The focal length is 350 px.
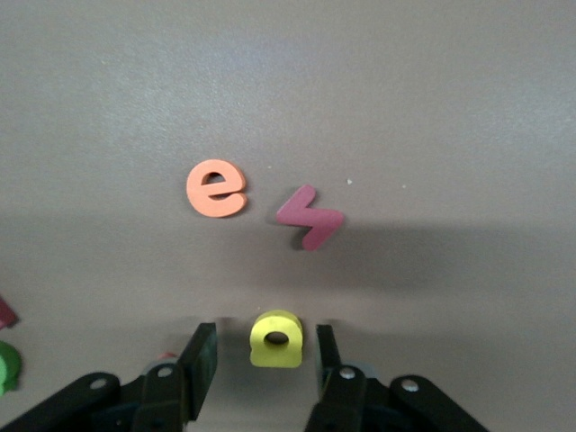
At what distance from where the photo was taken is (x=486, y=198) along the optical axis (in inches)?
6.27

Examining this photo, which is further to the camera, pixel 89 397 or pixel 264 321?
pixel 264 321

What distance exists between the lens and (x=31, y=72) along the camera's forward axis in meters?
0.156

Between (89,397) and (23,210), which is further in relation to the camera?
(23,210)

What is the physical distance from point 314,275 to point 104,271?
0.329 feet

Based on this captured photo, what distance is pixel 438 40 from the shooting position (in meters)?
0.152

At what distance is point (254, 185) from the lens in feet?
0.526

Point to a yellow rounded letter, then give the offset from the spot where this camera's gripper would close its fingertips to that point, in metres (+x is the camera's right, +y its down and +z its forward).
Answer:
[275, 339], offset (0.004, 0.000, 0.005)

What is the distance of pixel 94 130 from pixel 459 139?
6.56 inches

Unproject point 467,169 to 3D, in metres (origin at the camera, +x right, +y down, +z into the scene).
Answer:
(0.081, -0.022, 0.158)

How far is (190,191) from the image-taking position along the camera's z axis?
15.3 cm

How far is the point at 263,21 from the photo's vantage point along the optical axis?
0.152 m

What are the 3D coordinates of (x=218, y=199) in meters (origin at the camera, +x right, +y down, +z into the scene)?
(-0.032, -0.008, 0.157)

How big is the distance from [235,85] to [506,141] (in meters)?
0.125

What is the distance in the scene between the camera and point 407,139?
157 millimetres

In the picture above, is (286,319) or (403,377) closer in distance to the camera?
(403,377)

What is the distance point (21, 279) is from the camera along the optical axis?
167mm

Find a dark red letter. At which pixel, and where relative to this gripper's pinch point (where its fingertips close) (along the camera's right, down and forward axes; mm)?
[310, 217], offset (20, -60, -10)

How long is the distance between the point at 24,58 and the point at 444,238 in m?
0.208
